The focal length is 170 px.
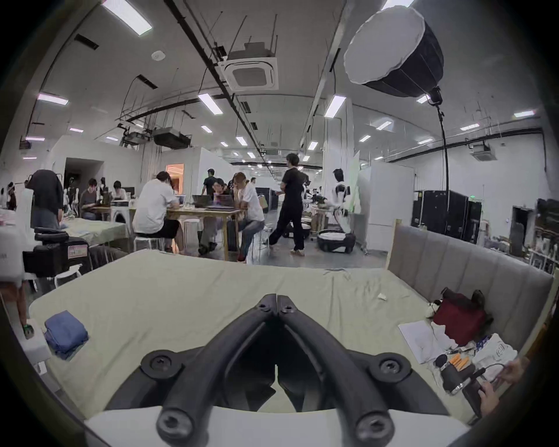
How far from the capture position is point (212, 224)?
243.1cm

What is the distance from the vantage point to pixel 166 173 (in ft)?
5.742

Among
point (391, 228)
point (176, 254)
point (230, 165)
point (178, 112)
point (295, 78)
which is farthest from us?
point (230, 165)

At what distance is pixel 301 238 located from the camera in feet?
9.087

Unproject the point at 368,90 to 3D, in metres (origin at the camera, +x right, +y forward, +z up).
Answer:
(2.937, 3.764, 4.407)

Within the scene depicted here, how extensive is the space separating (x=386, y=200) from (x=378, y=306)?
2691 millimetres

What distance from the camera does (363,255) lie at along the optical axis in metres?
2.783

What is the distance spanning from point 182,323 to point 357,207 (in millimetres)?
3549

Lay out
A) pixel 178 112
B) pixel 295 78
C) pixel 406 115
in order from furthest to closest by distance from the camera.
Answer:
pixel 178 112
pixel 406 115
pixel 295 78

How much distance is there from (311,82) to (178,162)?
20.402 ft

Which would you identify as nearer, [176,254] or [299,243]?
[176,254]

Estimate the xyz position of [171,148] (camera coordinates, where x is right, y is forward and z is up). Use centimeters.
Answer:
(-482.7, 592.7, 339.1)

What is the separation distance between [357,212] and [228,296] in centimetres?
324.3

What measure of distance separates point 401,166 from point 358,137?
4.685m

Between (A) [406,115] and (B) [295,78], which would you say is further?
(A) [406,115]

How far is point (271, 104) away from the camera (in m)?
5.693

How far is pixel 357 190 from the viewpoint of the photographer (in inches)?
134.58

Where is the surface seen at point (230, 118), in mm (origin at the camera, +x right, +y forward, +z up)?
(-2103, 6023, 4566)

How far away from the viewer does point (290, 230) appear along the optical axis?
147.65 inches

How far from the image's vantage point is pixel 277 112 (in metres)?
6.101

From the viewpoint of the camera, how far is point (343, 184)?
8.954ft

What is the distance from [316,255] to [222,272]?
206.0 centimetres

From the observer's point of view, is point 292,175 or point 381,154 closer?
point 292,175
